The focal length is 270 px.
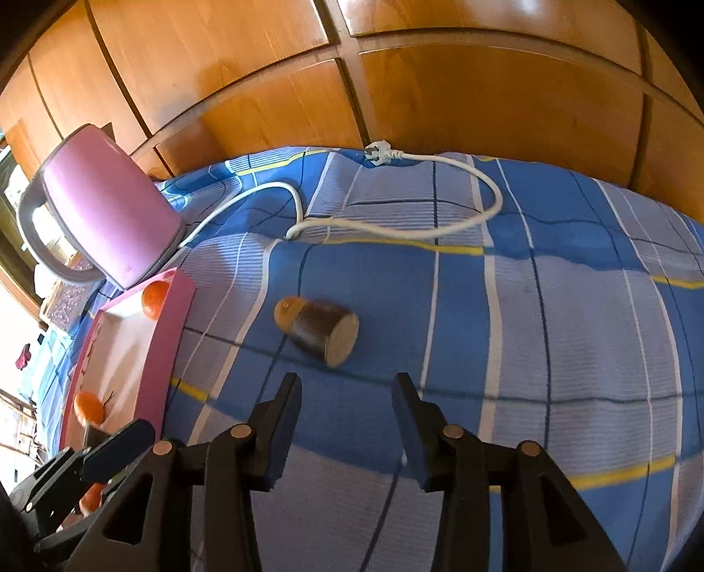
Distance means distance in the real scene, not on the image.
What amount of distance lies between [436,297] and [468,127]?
0.228 m

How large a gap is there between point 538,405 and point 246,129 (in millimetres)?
438

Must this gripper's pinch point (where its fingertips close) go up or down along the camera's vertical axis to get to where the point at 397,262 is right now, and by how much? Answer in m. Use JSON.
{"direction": "up", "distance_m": 0.068}

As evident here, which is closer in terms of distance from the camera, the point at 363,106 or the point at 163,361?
the point at 163,361

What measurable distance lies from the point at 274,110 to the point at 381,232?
0.256 m

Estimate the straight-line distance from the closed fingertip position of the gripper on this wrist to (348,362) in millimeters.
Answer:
32

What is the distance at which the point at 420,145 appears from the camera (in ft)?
0.912

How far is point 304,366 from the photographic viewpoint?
0.166 m

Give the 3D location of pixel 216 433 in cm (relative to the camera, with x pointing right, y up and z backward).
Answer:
(-8.6, -8.3, -15.0)

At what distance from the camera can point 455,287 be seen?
0.168 metres

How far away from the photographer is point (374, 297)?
17.8cm

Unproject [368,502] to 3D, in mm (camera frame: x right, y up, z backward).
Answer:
(11, -99, -110)

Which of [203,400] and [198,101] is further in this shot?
[198,101]

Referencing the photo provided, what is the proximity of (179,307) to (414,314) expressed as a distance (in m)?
0.198

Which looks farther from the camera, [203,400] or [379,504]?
[203,400]

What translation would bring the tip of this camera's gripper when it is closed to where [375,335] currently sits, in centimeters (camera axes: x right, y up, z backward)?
(1.7, 1.9, -3.6)

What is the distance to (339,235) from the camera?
0.687 feet

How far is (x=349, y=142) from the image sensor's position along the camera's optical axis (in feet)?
0.988

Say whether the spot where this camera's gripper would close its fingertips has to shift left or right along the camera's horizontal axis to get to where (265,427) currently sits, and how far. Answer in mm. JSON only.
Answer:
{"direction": "left", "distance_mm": 27}

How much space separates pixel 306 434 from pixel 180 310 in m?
0.161

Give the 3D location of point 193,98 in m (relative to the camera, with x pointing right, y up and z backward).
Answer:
(-0.227, 0.310, -0.263)

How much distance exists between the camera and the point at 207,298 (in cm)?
22.7

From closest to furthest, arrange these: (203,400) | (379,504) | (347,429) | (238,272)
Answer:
(379,504), (347,429), (203,400), (238,272)

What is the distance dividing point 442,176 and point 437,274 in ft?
0.383

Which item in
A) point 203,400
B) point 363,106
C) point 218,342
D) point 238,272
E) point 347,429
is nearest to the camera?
point 347,429

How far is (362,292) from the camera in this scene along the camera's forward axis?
7.14 inches

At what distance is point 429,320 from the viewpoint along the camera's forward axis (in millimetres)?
161
